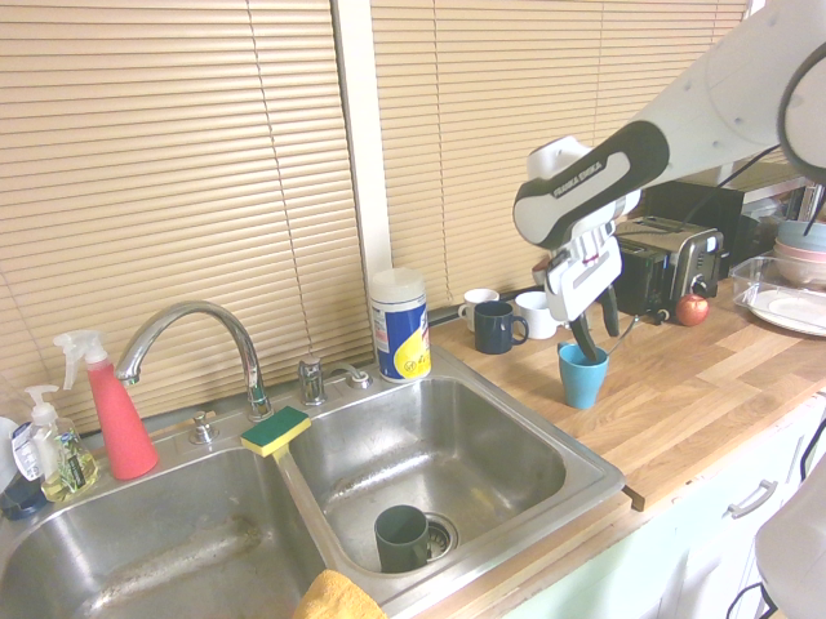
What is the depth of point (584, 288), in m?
0.80
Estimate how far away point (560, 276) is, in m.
0.77
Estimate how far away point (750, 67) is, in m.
0.42
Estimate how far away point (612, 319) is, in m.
0.89
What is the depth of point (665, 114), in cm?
49.9
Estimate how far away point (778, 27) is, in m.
0.40
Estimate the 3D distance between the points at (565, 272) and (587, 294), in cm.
6.8
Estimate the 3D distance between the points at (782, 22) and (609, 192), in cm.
20.4
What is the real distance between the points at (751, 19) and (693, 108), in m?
0.08
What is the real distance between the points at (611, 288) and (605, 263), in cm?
4.9
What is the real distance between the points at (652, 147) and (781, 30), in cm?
13.2
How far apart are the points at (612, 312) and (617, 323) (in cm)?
2.1
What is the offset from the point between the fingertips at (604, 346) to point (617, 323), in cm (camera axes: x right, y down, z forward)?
2.6, -3.9, 1.1
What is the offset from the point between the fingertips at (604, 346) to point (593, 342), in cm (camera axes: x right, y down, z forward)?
-3.6, -1.0, -4.6
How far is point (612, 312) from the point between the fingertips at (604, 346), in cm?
6.0
